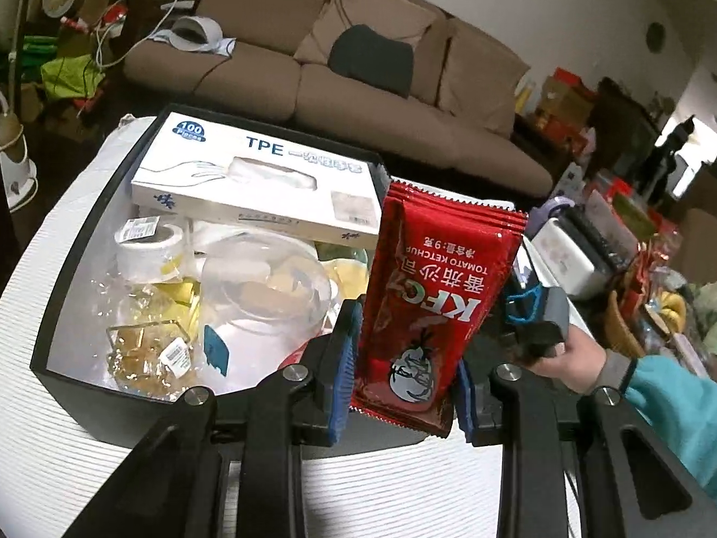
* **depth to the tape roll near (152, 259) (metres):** 0.185
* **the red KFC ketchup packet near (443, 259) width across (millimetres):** 31
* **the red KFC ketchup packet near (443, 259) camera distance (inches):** 3.1
